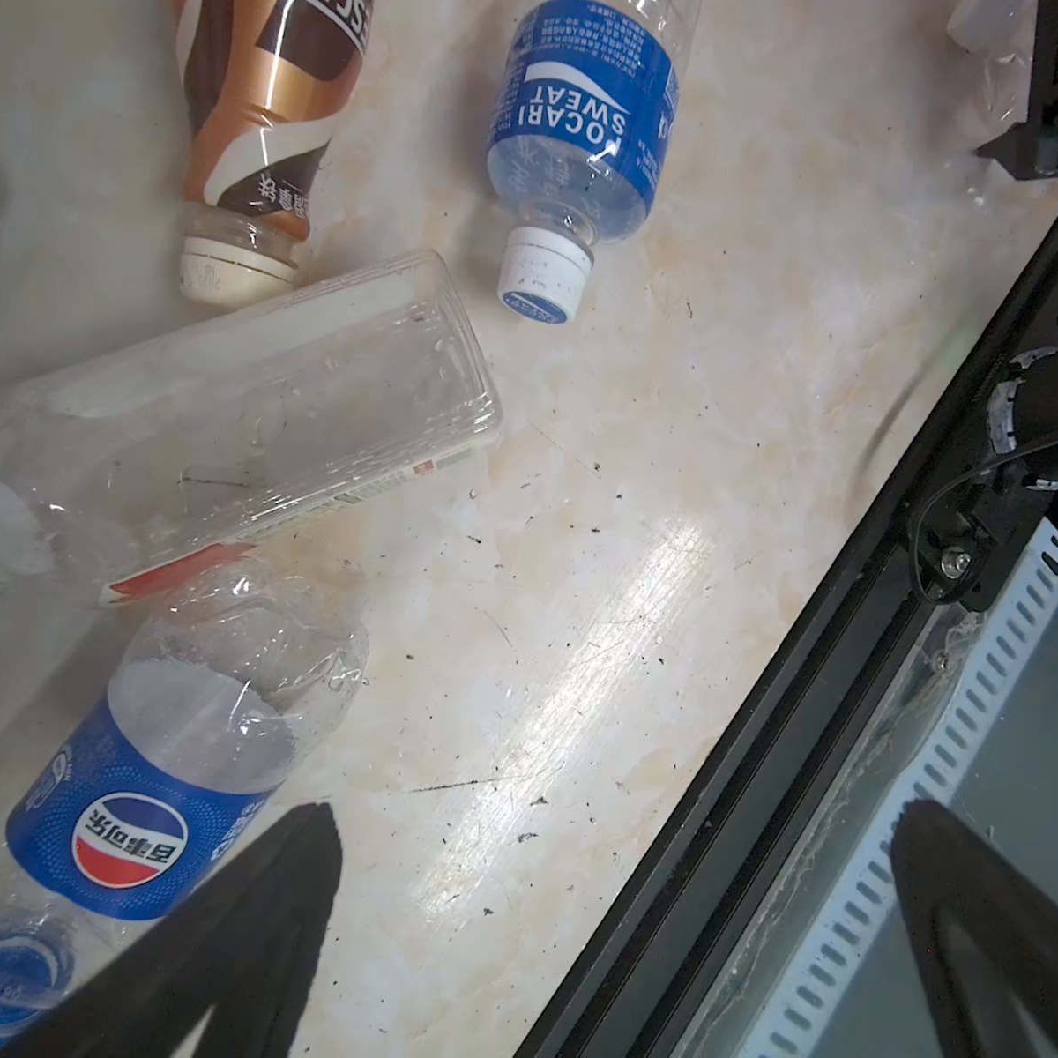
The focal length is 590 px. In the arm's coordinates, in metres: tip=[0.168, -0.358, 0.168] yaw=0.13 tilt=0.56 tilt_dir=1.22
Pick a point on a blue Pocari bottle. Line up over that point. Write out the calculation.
Blue Pocari bottle: pixel (581, 130)
Going straight down, the gripper lands at: (498, 644)
Error right in the image ~ 0.020 m
Error up in the image ~ 0.166 m
Image right, in the arm's axes = (cos(yaw), sin(yaw)) = (cos(0.13), sin(0.13)) = (0.992, 0.130)
Image up, in the arm's axes = (-sin(yaw), cos(yaw)) = (-0.130, 0.992)
Move = error right * image right + error up * image up = 0.020 * (0.992, 0.130) + 0.166 * (-0.130, 0.992) = (-0.002, 0.167) m
Goal = tip + move = (0.168, -0.358) + (-0.002, 0.167) = (0.166, -0.191) m
Length of the move = sqrt((-0.002)**2 + 0.167**2) = 0.167 m
Lined up already (within 0.02 m)? 0.167 >= 0.02, so no
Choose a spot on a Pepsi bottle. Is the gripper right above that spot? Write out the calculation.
Pepsi bottle: pixel (140, 804)
Going straight down, the gripper lands at: (498, 644)
Error right in the image ~ -0.102 m
Error up in the image ~ -0.023 m
Image right, in the arm's axes = (cos(yaw), sin(yaw)) = (cos(0.13), sin(0.13)) = (0.992, 0.130)
Image up, in the arm's axes = (-sin(yaw), cos(yaw)) = (-0.130, 0.992)
Move = error right * image right + error up * image up = -0.102 * (0.992, 0.130) + (-0.023) * (-0.130, 0.992) = (-0.098, -0.036) m
Goal = tip + move = (0.168, -0.358) + (-0.098, -0.036) = (0.070, -0.394) m
Length of the move = sqrt((-0.098)**2 + (-0.036)**2) = 0.104 m
Lined up (within 0.02 m)? 0.104 >= 0.02, so no
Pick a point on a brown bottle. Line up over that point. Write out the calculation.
Brown bottle: pixel (268, 121)
Going straight down, the gripper lands at: (498, 644)
Error right in the image ~ -0.076 m
Error up in the image ~ 0.165 m
Image right, in the arm's axes = (cos(yaw), sin(yaw)) = (cos(0.13), sin(0.13)) = (0.992, 0.130)
Image up, in the arm's axes = (-sin(yaw), cos(yaw)) = (-0.130, 0.992)
Move = error right * image right + error up * image up = -0.076 * (0.992, 0.130) + 0.165 * (-0.130, 0.992) = (-0.097, 0.154) m
Goal = tip + move = (0.168, -0.358) + (-0.097, 0.154) = (0.071, -0.204) m
Length of the move = sqrt((-0.097)**2 + 0.154**2) = 0.182 m
Lined up already (within 0.02 m)? 0.182 >= 0.02, so no
